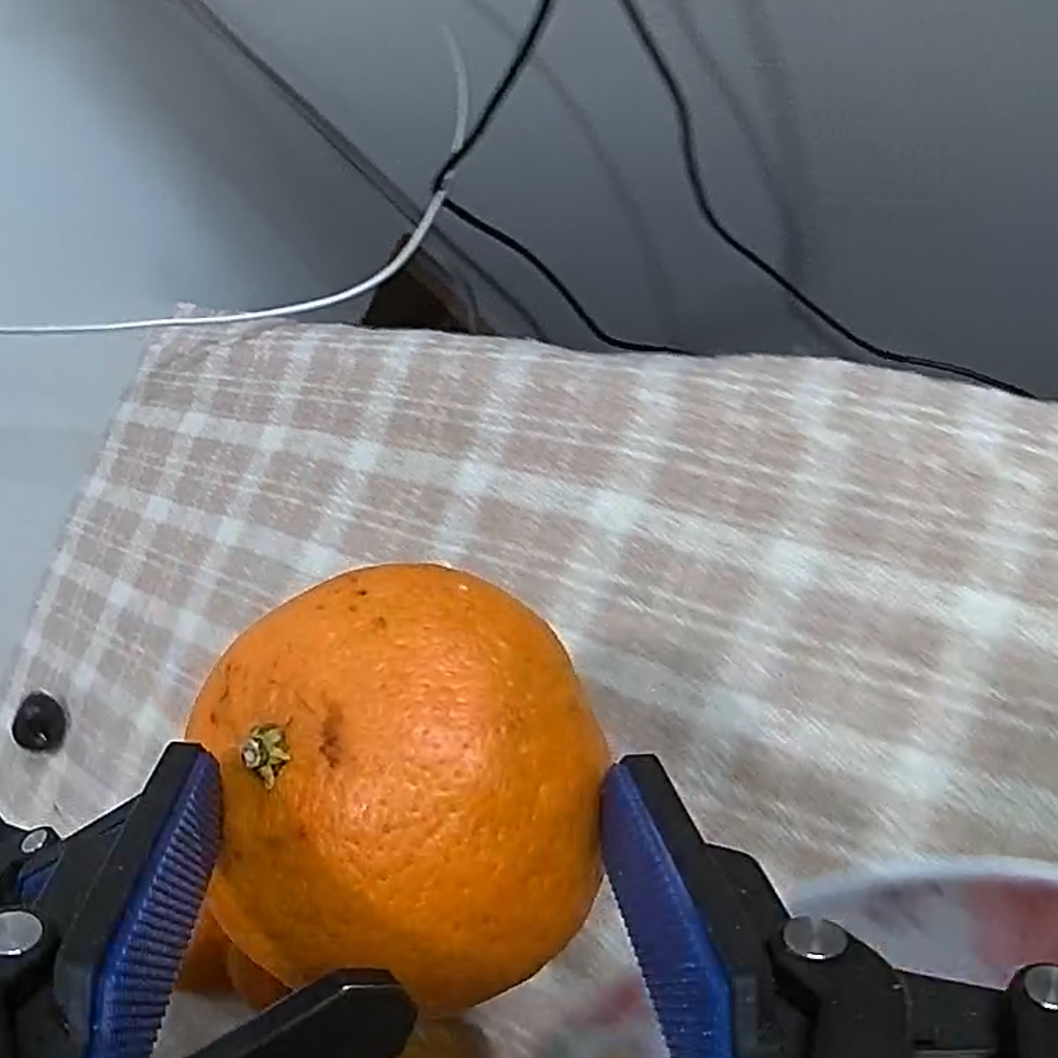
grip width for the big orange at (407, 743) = 0.055 metres.
